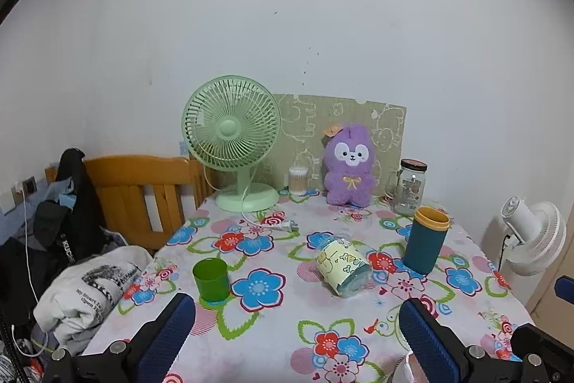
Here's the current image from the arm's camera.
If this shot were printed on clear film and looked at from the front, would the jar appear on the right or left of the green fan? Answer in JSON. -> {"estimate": "right"}
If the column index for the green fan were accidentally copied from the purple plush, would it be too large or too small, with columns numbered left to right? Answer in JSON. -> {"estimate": "too large"}
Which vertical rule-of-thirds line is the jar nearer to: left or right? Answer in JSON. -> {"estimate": "right"}
